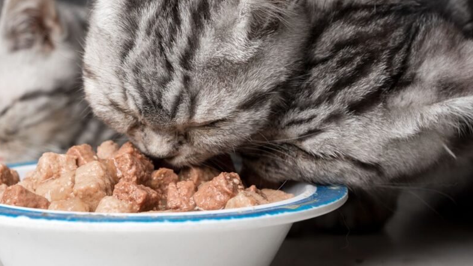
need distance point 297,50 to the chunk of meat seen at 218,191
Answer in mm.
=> Estimated: 63mm.
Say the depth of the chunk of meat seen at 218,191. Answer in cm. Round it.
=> 34cm from the camera.
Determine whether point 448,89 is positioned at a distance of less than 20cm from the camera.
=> No
